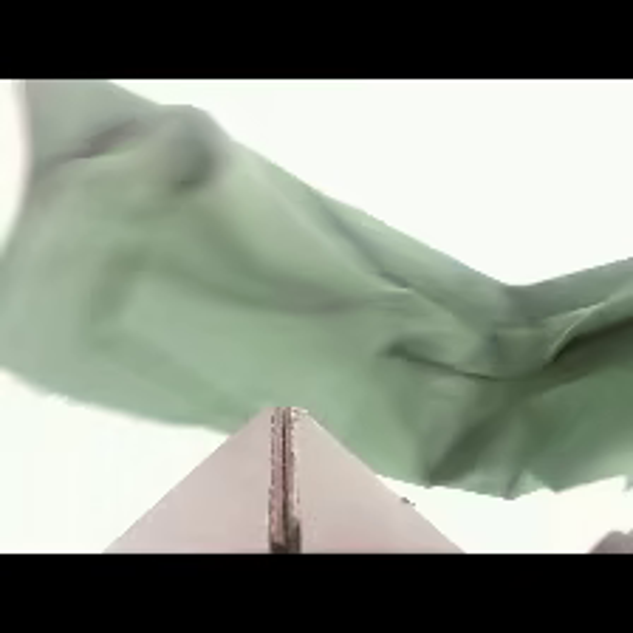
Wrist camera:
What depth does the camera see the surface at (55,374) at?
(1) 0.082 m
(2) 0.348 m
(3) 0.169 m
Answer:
2
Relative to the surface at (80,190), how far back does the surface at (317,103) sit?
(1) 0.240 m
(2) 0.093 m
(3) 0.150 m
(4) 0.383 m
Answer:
2
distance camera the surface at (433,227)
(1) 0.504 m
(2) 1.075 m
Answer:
1
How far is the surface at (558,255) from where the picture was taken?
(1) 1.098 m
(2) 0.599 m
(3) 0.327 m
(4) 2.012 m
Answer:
2
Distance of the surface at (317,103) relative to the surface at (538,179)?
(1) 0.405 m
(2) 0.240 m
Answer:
2
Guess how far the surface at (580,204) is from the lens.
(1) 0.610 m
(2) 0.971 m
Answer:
1
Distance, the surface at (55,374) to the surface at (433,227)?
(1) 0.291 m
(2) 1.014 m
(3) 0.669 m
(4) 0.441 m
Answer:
1
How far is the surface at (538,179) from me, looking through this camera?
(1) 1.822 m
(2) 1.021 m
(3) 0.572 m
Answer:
3
